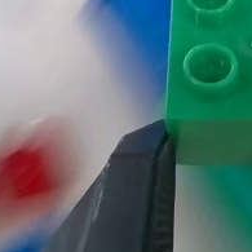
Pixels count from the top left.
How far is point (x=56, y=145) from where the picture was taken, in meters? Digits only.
0.287
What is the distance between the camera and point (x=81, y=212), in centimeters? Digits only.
7.1
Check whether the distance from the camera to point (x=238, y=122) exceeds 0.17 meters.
No.
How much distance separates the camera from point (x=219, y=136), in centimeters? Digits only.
9.1
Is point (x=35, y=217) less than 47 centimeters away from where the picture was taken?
Yes.
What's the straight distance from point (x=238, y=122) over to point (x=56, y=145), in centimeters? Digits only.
20.9
